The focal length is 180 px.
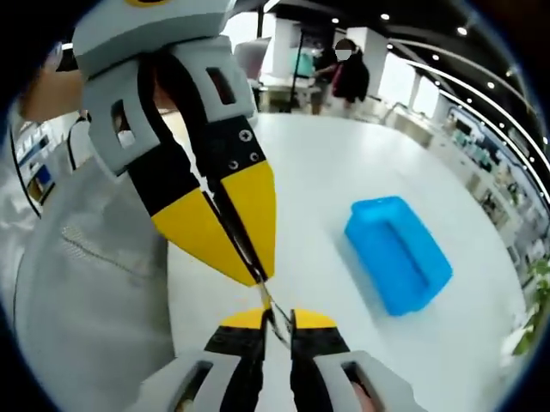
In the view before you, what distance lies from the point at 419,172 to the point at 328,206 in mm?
462

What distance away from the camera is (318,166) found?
0.393 meters

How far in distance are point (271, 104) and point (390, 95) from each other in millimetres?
3502

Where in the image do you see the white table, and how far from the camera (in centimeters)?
(344, 164), 41.6 centimeters

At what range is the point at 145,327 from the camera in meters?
0.143

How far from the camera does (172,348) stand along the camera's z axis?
5.34 inches

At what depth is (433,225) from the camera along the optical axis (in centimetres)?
30.5

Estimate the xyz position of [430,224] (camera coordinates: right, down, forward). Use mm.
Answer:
(350, 14, 306)

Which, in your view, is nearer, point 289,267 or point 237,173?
point 237,173

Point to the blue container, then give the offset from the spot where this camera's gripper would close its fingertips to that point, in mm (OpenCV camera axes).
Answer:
(397, 252), offset (190, -6, 118)

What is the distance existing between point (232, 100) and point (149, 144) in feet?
0.128

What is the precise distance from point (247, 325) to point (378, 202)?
26.0 centimetres

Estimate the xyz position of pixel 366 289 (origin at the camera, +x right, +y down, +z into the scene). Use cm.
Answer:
(11.7, 9.4, 20.6)

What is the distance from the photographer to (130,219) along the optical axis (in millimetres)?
236

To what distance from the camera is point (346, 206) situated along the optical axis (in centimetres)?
31.0

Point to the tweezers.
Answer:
(271, 302)

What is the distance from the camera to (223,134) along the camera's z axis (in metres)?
0.065

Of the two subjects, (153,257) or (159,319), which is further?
(153,257)

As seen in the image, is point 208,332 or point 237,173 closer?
point 237,173

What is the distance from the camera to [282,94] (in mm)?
2144
